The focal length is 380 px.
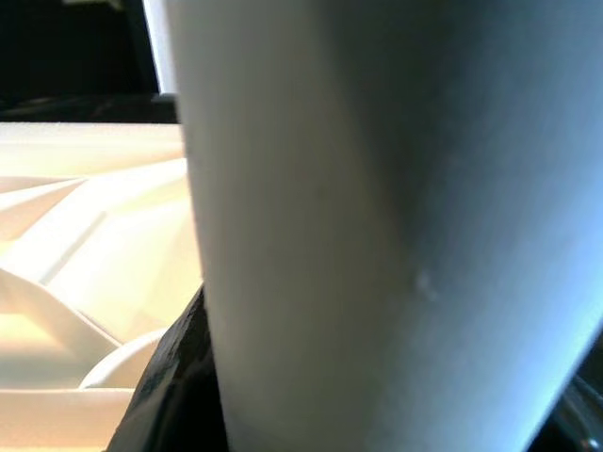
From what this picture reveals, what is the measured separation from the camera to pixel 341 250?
5.1 centimetres

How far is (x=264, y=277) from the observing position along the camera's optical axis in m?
0.056

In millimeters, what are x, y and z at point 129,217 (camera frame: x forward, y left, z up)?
(261, 119, 4)

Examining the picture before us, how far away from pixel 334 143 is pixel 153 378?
0.165 ft

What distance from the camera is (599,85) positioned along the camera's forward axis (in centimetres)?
4.2

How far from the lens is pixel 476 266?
0.164 feet

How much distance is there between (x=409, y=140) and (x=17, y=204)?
0.281 m

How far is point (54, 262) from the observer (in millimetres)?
209

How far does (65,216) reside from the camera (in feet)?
0.793

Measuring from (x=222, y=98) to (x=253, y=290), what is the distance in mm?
28

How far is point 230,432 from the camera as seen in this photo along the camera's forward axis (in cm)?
6.6

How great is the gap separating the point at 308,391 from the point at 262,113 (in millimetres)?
44

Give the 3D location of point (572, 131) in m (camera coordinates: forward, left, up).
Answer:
(0.044, -0.031, 0.011)

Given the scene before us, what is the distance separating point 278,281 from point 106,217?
240mm

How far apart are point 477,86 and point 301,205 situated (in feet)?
0.081

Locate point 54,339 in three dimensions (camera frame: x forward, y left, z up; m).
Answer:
(0.165, 0.108, -0.051)

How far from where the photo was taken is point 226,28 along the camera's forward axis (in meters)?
0.040

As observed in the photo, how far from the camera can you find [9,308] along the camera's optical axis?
7.06 inches
